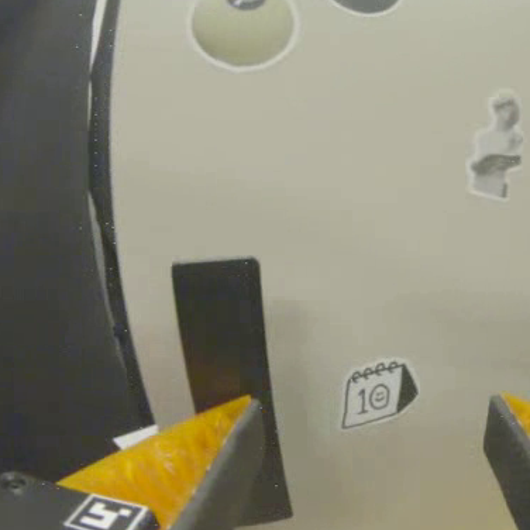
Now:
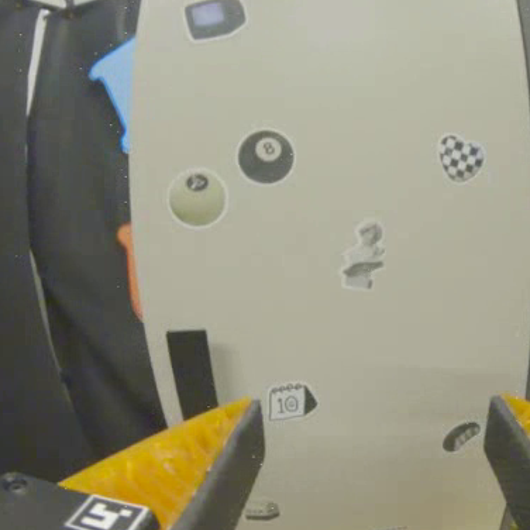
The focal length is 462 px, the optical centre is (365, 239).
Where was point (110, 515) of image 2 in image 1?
on the gripper
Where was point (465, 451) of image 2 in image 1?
out of view
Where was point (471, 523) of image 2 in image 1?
out of view
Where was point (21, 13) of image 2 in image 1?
out of view
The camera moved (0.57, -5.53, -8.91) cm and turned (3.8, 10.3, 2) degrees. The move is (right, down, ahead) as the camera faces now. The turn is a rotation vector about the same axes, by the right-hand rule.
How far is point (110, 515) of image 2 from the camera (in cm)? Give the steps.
Same point in image 1: it moves with the camera, so can't triangulate
Estimated depth ≈ 6.7 cm
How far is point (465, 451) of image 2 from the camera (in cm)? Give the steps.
Same point in image 1: out of view, so can't triangulate
Estimated depth ≈ 43.0 cm
